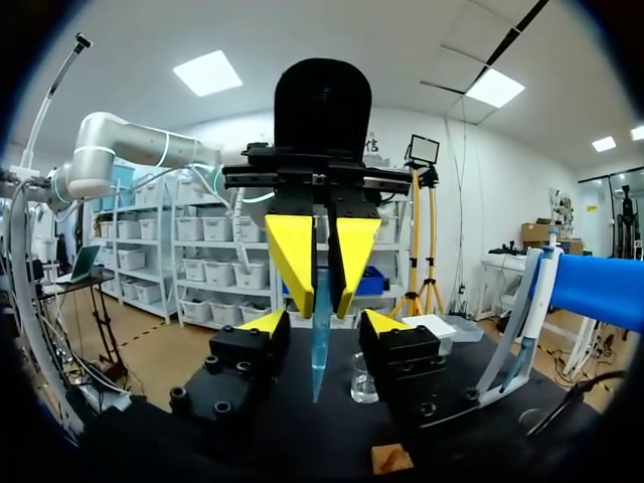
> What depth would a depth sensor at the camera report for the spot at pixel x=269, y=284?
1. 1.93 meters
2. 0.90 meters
1. 1.93 meters
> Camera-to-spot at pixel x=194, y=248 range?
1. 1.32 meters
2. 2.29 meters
2. 2.29 meters
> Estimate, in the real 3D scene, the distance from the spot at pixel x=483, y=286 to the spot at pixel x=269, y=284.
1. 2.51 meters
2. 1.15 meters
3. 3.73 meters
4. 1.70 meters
1. 2.51 meters
